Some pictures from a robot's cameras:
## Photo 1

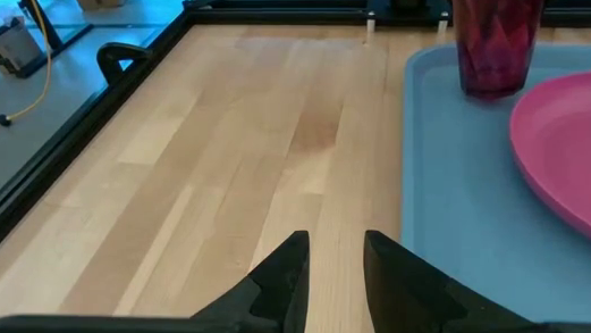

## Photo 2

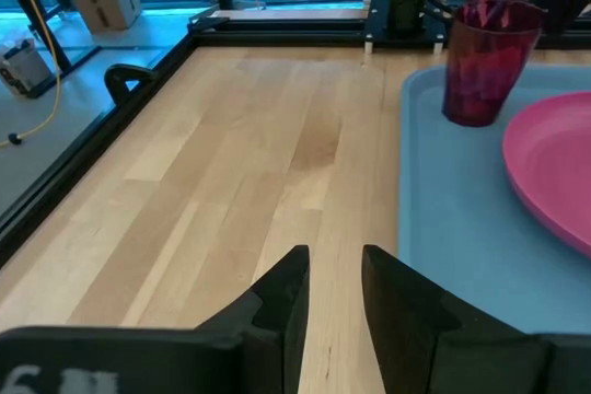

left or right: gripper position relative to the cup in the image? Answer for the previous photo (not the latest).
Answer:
Left.
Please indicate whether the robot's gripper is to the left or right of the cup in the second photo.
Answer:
Left.
